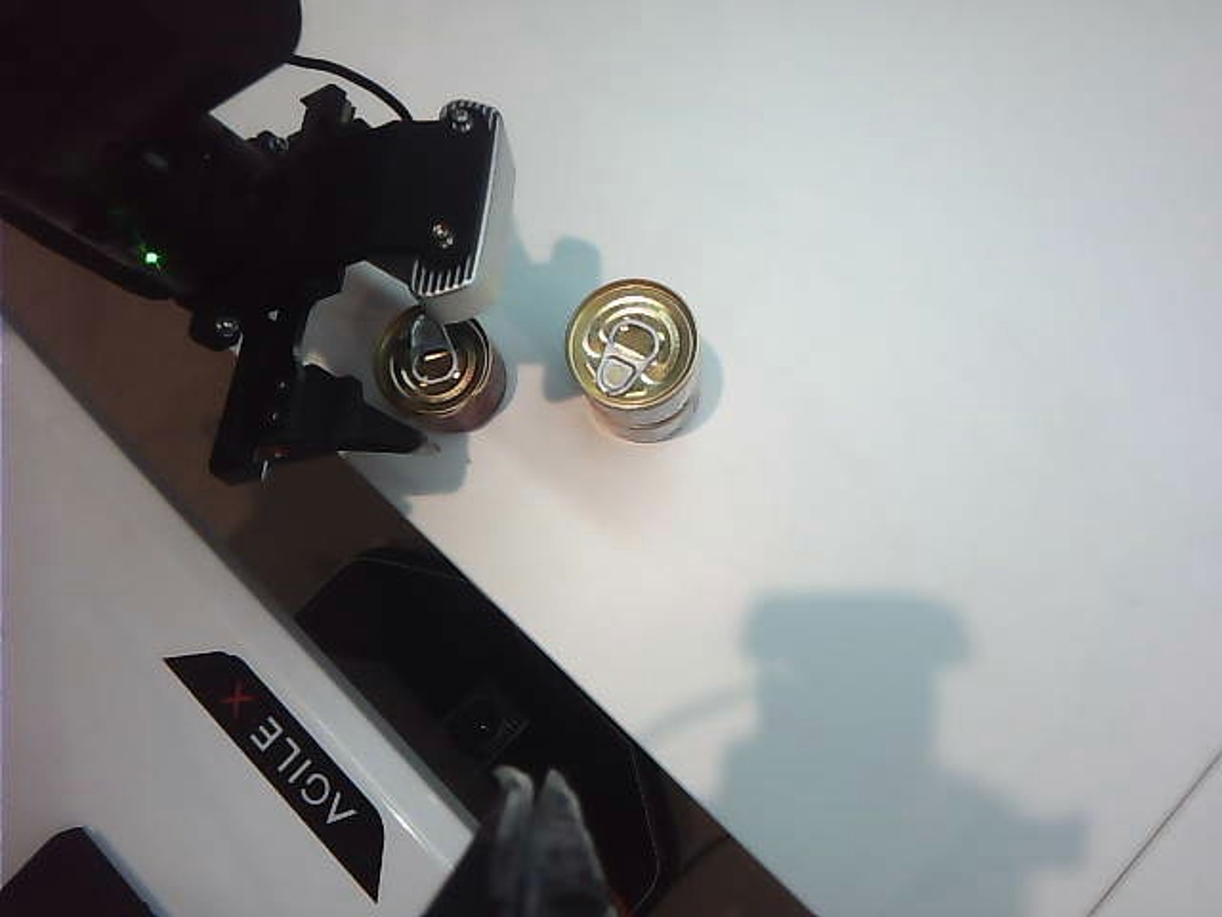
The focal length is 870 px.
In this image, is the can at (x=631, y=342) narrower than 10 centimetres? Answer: Yep
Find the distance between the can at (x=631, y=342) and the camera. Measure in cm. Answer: 35.1
